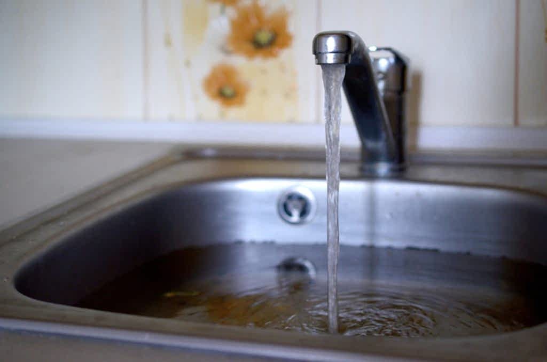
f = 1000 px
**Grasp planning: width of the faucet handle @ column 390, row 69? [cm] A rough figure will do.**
Around 4 cm, I'd say.

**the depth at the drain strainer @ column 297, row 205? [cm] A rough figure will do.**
Close to 113 cm.

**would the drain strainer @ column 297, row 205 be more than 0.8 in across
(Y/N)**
Y

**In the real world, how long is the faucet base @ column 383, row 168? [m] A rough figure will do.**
Around 0.05 m, longest side.

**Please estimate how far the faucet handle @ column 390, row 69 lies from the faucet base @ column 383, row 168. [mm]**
Around 114 mm, point to point.

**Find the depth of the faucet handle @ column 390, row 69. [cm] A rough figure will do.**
Roughly 108 cm from the viewpoint.

